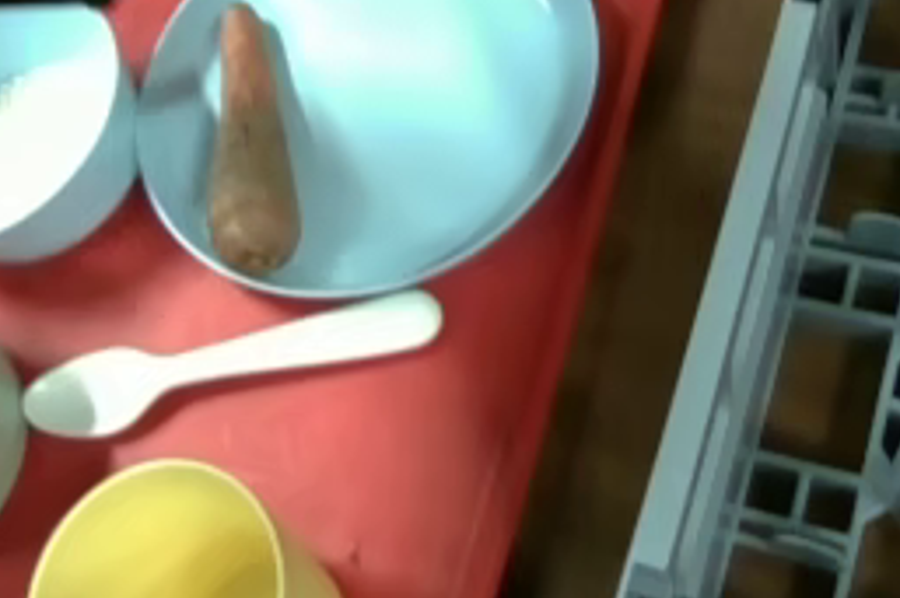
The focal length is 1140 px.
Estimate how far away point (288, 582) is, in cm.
30.9
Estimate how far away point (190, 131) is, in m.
0.455
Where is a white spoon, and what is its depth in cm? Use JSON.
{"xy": [96, 393], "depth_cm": 41.7}
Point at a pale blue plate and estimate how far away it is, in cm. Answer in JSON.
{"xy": [439, 47], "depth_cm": 45.5}
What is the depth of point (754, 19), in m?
0.429
